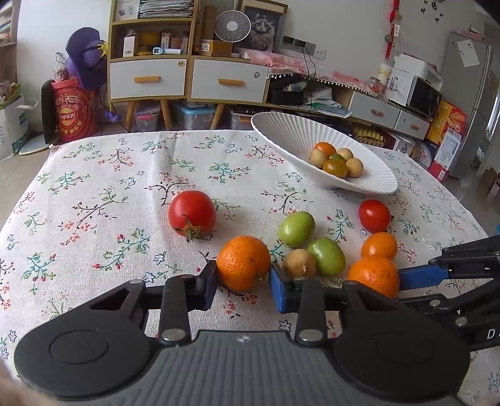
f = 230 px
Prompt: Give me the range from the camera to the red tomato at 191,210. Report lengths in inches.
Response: 6.7 inches

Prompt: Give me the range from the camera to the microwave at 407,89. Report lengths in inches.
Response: 44.3 inches

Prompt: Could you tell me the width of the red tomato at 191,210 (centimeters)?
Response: 3.7 centimeters

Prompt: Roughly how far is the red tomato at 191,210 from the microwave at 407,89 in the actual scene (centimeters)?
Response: 173.0 centimeters

